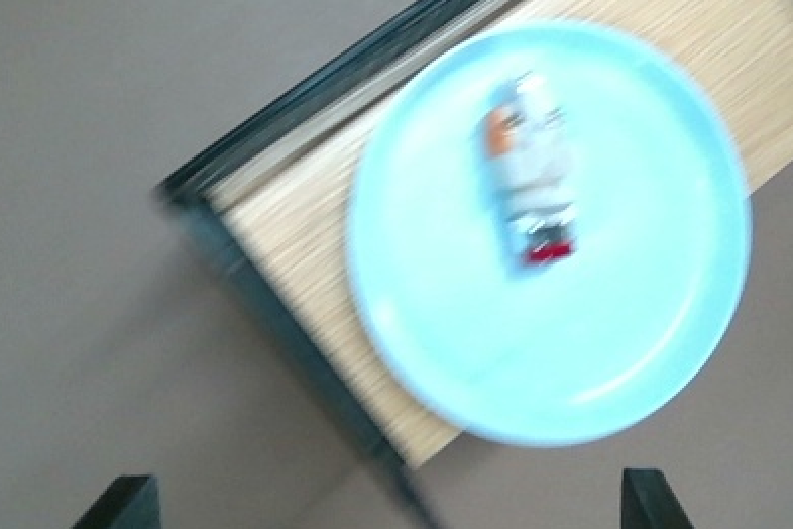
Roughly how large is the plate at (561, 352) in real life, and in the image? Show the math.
True size ≈ 18.6 cm
Opposite edges: (548, 21), (548, 445)
Size in pixels = 445 - 21 = 424 px
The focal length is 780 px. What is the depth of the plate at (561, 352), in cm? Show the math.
Depth = focal length · true size / size in pixels = 780 · 18.6 / 424 = 34.2 cm
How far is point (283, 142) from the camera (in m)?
0.335
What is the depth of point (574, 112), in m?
0.360
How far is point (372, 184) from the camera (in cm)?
32.9
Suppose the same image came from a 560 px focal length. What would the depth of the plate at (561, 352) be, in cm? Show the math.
Depth = focal length · true size / size in pixels = 560 · 18.6 / 424 = 24.6 cm
